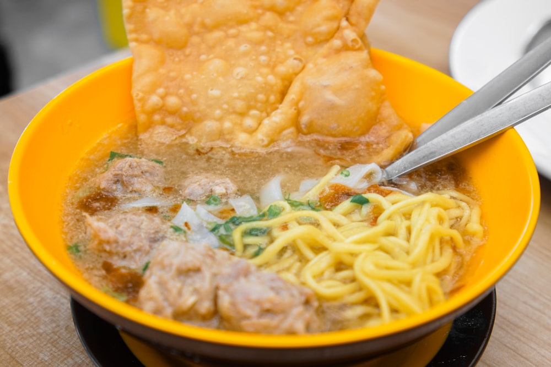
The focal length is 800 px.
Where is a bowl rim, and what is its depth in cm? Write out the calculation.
Position in the image: (258, 337)
Edge pixels: (23, 237), (501, 275)
Span in the image = sqrt((501 - 23)**2 + (275 - 237)**2) = 480 px
Actual span ~ 17.8 cm
Depth = focal length * actual span / span in the image = 800 * 17.8 / 480 = 29.7 cm
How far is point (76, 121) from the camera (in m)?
0.419
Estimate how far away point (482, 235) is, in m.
0.378
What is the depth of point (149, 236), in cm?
36.3
